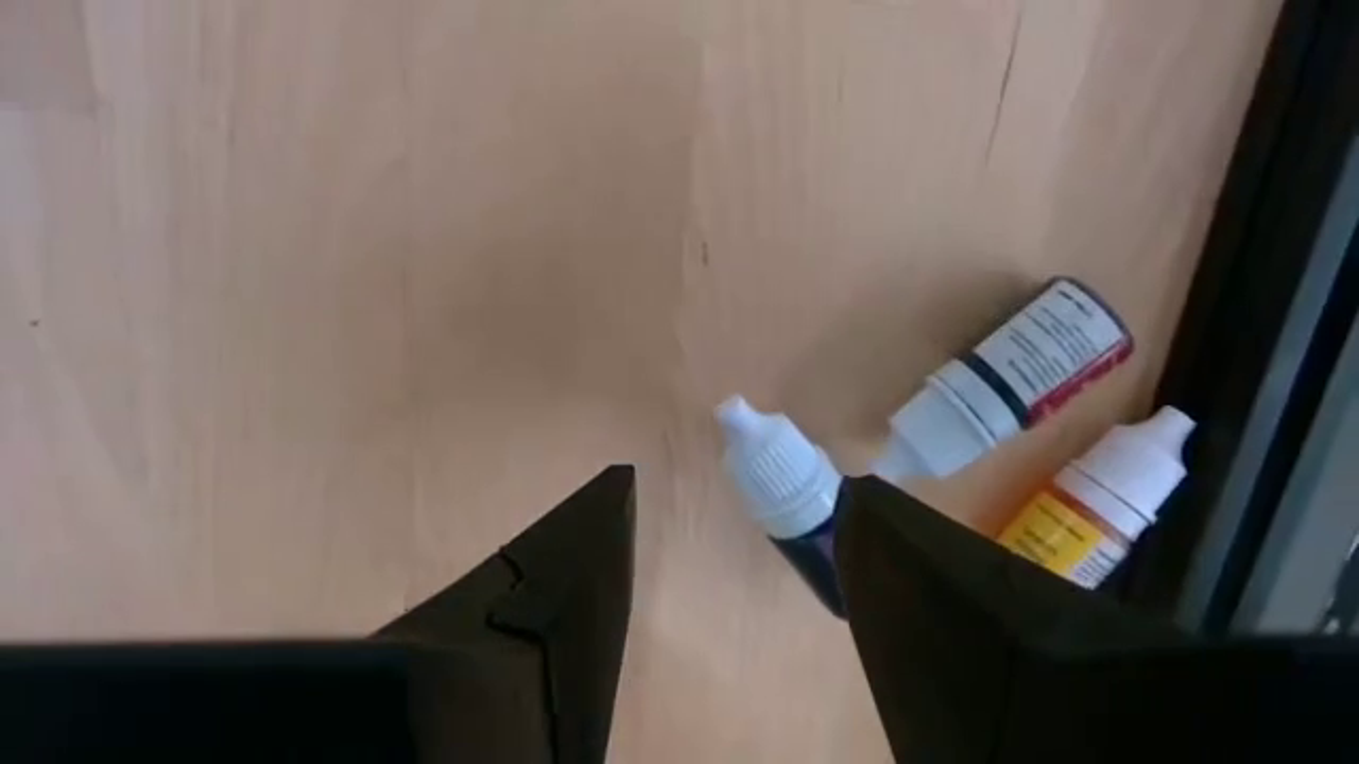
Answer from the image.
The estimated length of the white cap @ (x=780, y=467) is 1.1 inches.
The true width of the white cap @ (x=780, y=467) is 0.6 inches.
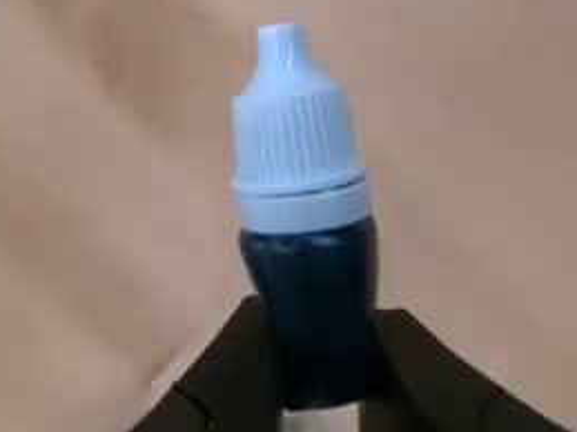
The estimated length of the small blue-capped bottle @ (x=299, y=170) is 1.9 inches.
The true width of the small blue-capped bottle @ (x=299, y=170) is 0.6 inches.
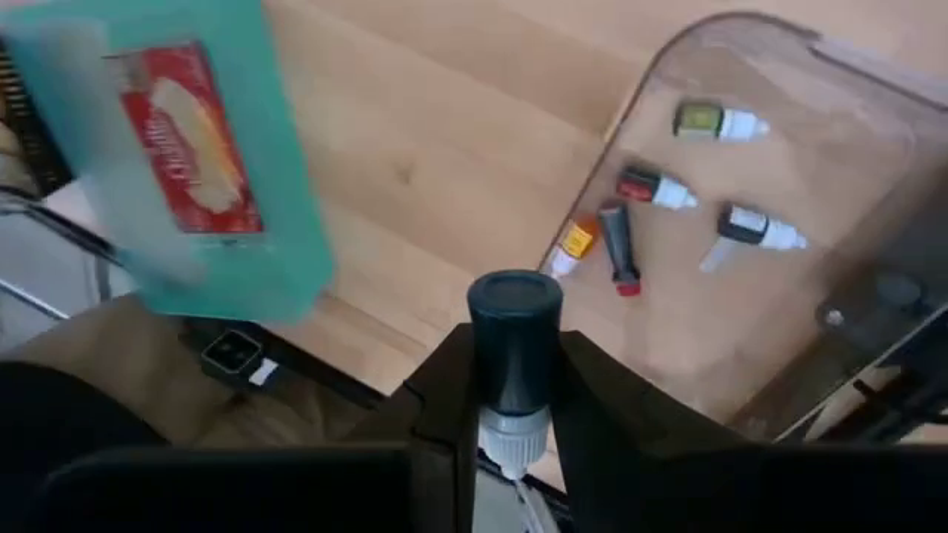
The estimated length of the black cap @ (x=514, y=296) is 1.1 inches.
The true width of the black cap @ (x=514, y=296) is 0.6 inches.
